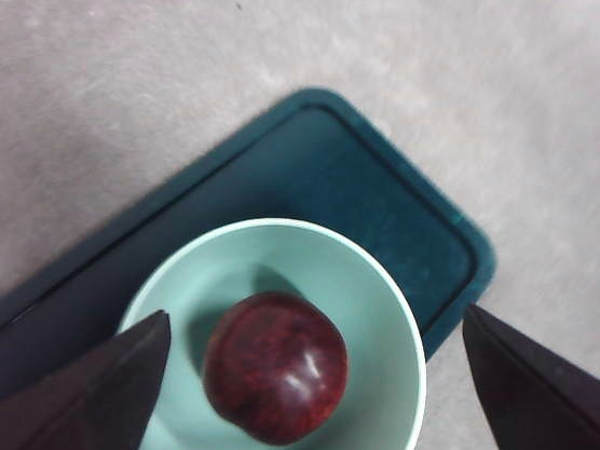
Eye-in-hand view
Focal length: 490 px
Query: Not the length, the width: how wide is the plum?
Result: In reality, the plum is 6 cm wide.
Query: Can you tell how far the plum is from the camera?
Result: Judging by eye, the plum is 20 cm from the camera.
